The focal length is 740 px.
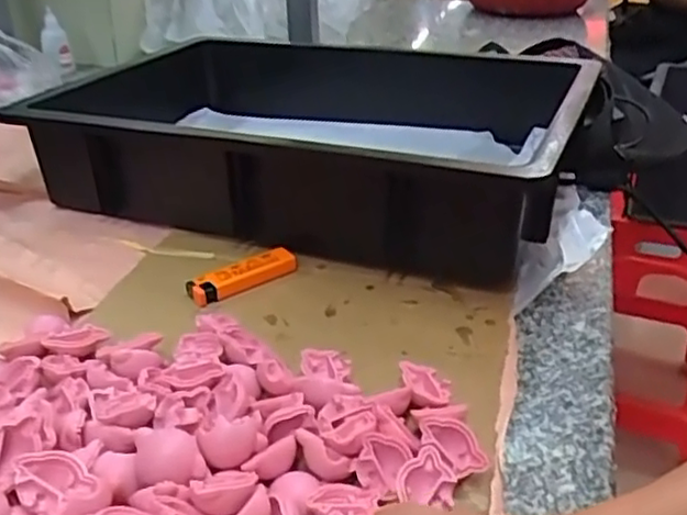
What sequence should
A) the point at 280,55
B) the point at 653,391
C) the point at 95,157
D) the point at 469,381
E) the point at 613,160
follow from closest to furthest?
the point at 469,381 < the point at 95,157 < the point at 613,160 < the point at 280,55 < the point at 653,391

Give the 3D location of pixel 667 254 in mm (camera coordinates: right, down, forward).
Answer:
(554, -6, 1258)

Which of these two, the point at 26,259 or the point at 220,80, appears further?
the point at 220,80

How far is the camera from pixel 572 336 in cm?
49.2

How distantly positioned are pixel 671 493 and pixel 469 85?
50.6 cm

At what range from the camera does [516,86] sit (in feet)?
2.367

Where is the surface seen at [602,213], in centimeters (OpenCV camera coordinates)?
(24.0, -4.1, 68.1)

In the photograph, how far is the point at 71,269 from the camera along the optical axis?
0.542 meters

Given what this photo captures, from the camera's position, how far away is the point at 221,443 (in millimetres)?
359

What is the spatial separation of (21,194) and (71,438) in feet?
1.189

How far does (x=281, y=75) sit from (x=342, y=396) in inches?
20.32

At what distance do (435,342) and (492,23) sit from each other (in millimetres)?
1103

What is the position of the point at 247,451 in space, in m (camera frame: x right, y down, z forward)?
(-0.047, 0.096, 0.366)

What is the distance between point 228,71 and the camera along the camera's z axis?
0.799 metres

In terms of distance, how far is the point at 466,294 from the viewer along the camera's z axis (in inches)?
20.75

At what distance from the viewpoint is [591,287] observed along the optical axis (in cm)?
54.7

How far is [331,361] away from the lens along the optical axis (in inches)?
17.23

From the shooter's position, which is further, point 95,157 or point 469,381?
point 95,157

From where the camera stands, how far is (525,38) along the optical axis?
4.773ft

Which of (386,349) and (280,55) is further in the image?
(280,55)

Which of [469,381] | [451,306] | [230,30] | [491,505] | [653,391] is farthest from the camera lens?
[653,391]

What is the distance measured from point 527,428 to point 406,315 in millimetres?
123

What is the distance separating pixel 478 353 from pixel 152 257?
0.841ft
